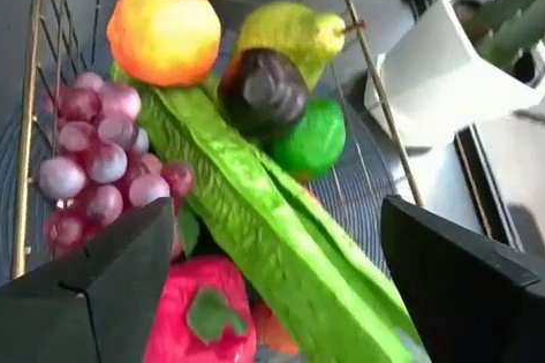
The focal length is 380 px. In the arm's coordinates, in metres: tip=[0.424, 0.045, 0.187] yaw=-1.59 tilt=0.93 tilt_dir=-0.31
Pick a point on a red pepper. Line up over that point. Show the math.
Red pepper: at (201, 311)
Going straight down, the gripper lands at: (192, 283)
Gap right in the image ≈ 0.005 m
Gap up in the image ≈ -0.014 m
Image right, in the arm's axes = (cos(yaw), sin(yaw)) = (cos(-1.59), sin(-1.59)) = (-0.019, -1.000)
Image up, in the arm's axes = (-sin(yaw), cos(yaw)) = (1.000, -0.019)
Move = gap right * image right + gap up * image up = 0.005 * (-0.019, -1.000) + (-0.014) * (1.000, -0.019) = (-0.014, -0.005) m
Target = tip + move = (0.424, 0.045) + (-0.014, -0.005) = (0.410, 0.040) m
Length of the move = sqrt((-0.014)^2 + (-0.005)^2) = 0.015 m
Lined up before the move (within 0.02 m)? 0.015 < 0.02, so yes
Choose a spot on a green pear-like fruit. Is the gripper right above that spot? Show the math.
Green pear-like fruit: at (293, 31)
Going straight down, the gripper lands at: (192, 283)
Gap right in the image ≈ 0.040 m
Gap up in the image ≈ 0.150 m
Image right, in the arm's axes = (cos(yaw), sin(yaw)) = (cos(-1.59), sin(-1.59)) = (-0.019, -1.000)
Image up, in the arm's axes = (-sin(yaw), cos(yaw)) = (1.000, -0.019)
Move = gap right * image right + gap up * image up = 0.040 * (-0.019, -1.000) + 0.150 * (1.000, -0.019) = (0.149, -0.043) m
Target = tip + move = (0.424, 0.045) + (0.149, -0.043) = (0.573, 0.002) m
Length of the move = sqrt(0.149^2 + (-0.043)^2) = 0.155 m
Lined up (within 0.02 m)? 0.155 >= 0.02, so no
